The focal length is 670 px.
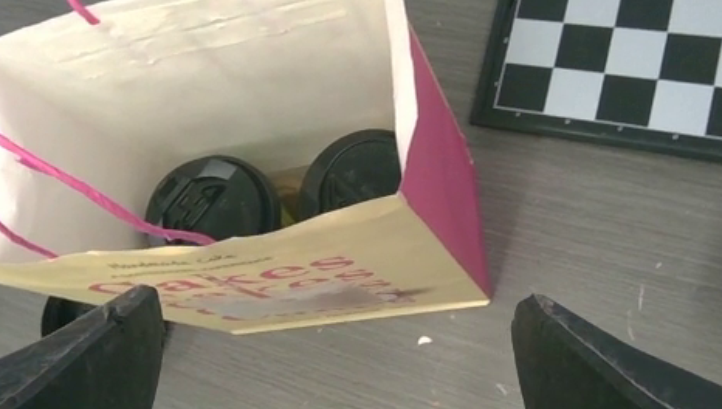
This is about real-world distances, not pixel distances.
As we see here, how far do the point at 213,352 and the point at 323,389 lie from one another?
101 millimetres

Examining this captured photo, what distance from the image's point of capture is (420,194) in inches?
10.49

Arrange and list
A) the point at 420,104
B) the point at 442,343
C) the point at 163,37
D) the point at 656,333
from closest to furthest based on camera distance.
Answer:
the point at 420,104
the point at 163,37
the point at 656,333
the point at 442,343

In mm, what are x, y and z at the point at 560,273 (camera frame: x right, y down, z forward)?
(142, 49, 479)

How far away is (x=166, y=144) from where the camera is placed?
17.11 inches

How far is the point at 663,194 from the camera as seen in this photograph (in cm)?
47.0

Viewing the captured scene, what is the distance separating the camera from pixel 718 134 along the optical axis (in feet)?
1.476

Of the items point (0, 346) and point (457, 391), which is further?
point (0, 346)

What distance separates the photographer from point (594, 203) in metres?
0.483

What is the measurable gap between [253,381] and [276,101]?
0.242m

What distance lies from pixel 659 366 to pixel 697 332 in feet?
1.289

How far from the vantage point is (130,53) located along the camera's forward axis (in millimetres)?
340

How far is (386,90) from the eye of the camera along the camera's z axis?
0.386 meters

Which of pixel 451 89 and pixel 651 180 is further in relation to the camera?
pixel 451 89

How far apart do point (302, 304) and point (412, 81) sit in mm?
192

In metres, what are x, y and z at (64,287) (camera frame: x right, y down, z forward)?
(-0.144, 0.040, 0.321)

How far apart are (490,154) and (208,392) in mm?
294

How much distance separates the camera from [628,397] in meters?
0.089

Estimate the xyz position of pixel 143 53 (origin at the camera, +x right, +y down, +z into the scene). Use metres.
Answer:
(-0.111, -0.077, 0.342)

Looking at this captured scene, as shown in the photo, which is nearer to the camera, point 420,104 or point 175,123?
point 420,104

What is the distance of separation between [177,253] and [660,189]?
35.2cm

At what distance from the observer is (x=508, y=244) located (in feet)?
1.621

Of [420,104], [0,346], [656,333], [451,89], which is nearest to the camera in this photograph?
[420,104]
